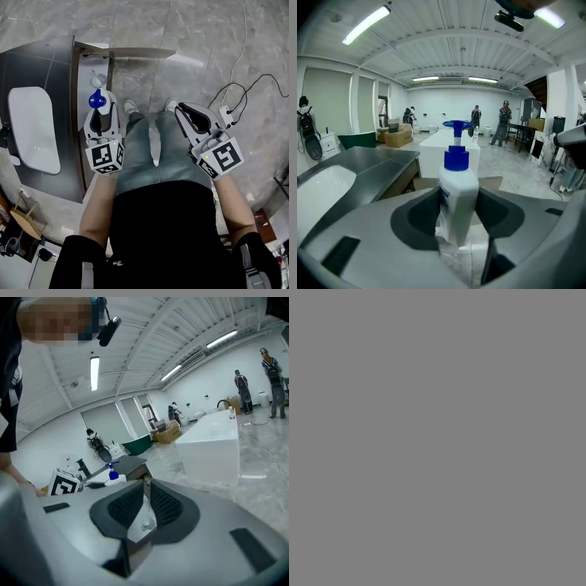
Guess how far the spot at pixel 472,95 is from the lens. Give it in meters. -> 3.91 m
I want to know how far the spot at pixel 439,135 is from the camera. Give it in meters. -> 1.56 m
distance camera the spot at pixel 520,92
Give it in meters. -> 2.69 m
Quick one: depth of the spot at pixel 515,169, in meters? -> 1.31 m
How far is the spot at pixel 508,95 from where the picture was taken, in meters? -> 3.34 m
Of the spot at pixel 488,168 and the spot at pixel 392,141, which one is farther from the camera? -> the spot at pixel 392,141
